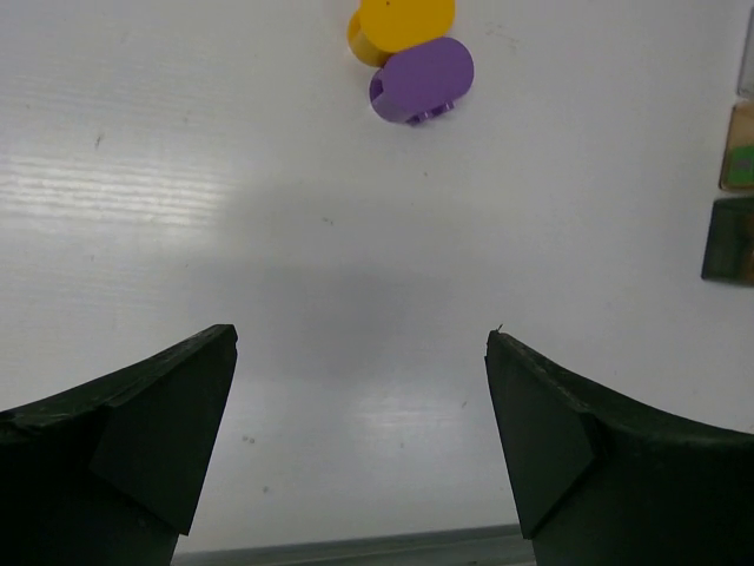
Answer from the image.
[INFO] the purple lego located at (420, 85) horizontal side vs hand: right
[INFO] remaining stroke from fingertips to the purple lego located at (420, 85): 196 millimeters
